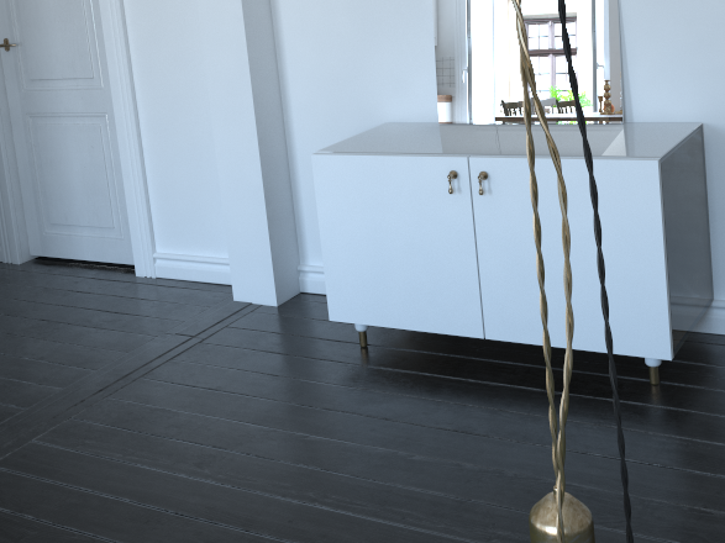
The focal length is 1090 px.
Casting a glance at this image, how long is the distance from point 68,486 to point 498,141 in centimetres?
470

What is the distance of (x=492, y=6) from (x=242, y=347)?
1.56 metres

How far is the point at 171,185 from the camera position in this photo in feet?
16.1

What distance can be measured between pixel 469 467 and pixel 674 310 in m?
5.93

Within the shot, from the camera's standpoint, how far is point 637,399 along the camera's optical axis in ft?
11.3

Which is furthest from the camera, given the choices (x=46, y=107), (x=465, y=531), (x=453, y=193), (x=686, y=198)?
(x=686, y=198)

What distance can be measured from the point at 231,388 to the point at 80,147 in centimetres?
195

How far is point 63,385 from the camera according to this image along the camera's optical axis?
396cm

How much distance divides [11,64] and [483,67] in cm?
259

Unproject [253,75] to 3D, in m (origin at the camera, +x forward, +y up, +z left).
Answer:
(4.29, 0.78, 0.43)

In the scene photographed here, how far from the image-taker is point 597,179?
331cm

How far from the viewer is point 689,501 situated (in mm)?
2871

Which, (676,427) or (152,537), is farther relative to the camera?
(676,427)

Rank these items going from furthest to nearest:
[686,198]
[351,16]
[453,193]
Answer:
[686,198] → [351,16] → [453,193]

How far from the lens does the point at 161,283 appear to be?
5.02 m

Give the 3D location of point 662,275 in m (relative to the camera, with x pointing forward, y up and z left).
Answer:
(3.31, -0.01, -0.88)

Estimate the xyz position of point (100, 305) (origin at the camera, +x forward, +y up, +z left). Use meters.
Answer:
(4.79, -0.15, 1.14)

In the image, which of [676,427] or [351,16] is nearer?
[676,427]

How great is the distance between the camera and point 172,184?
4913mm

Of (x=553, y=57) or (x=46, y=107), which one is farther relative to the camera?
(x=46, y=107)

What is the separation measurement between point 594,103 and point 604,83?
78 millimetres

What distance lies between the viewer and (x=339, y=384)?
148 inches

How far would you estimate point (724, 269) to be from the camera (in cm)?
379
